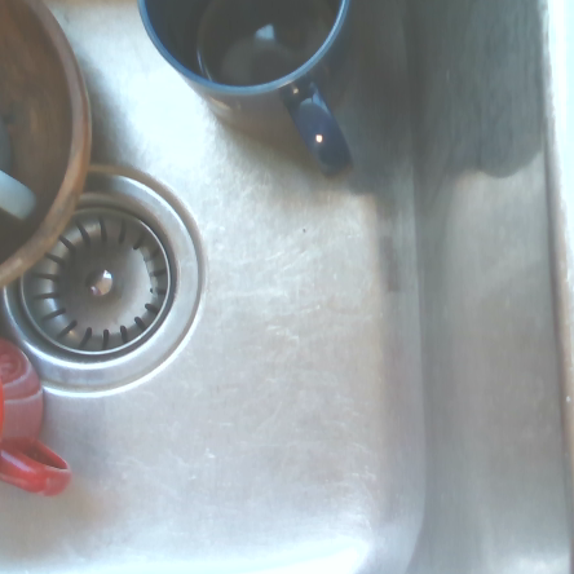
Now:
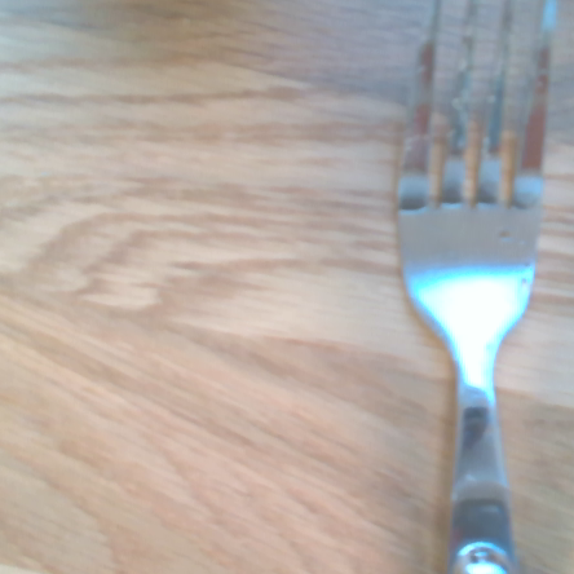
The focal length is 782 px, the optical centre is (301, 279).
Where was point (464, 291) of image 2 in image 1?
out of view
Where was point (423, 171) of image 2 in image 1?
out of view
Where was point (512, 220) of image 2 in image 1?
out of view
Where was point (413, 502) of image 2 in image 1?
out of view
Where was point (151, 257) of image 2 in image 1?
out of view
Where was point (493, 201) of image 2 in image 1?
out of view
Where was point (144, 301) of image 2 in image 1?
out of view
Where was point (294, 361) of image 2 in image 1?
out of view
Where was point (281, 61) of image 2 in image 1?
out of view
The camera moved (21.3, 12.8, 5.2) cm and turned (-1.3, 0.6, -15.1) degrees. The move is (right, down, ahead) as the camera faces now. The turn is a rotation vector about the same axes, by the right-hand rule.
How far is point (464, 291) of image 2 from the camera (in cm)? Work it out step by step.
In image 1: out of view, so can't triangulate
Depth by eye ≈ 10.9 cm
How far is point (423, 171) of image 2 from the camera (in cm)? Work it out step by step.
In image 1: out of view, so can't triangulate
Depth by eye ≈ 11.0 cm
